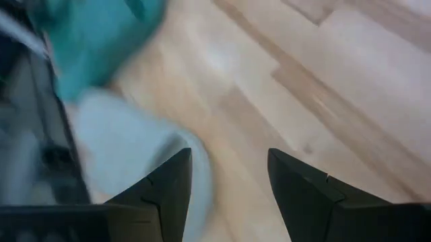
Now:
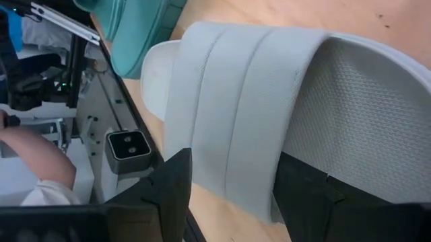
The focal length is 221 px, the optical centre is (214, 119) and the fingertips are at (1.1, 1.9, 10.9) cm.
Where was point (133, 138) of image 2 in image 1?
[62, 154]
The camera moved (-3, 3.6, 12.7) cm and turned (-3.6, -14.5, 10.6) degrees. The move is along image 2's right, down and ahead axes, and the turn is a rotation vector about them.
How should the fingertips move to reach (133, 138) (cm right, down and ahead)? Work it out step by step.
In image 1: (62, 154)
Lens distortion: small, but there's too little parallax to triangulate reliably
Depth by eye ≈ 27.7 cm
Right of the camera = (x - centre x) * depth / focal length = (133 - 214) * 27.7 / 221 = -10.2 cm
Down from the camera = (y - centre y) * depth / focal length = (138 - 119) * 27.7 / 221 = 2.4 cm
From the fingertips = (right, down, depth) - fingertips = (-10.2, 2.4, 27.7) - (1.1, 1.9, 10.9) = (-11.3, 0.5, 16.8) cm
Between the fingers? no
